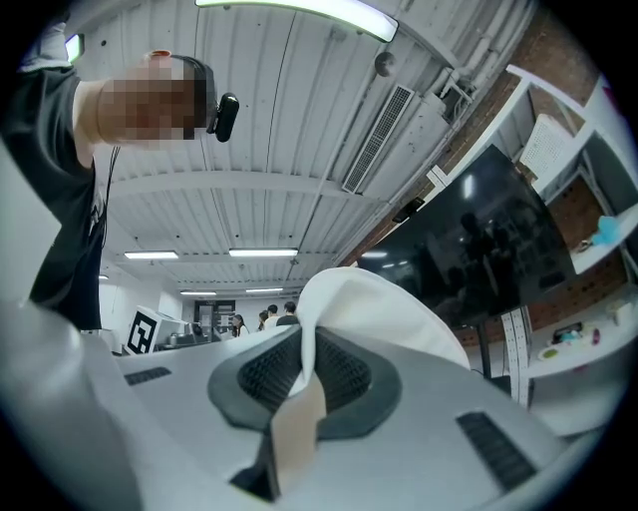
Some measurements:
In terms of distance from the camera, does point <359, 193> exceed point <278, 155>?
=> Yes.
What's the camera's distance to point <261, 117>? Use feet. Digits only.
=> 3.6
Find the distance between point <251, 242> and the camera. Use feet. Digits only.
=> 9.2
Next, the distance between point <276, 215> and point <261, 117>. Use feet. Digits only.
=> 4.6
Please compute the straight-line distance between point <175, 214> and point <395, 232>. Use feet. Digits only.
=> 9.2
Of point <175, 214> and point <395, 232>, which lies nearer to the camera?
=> point <395, 232>
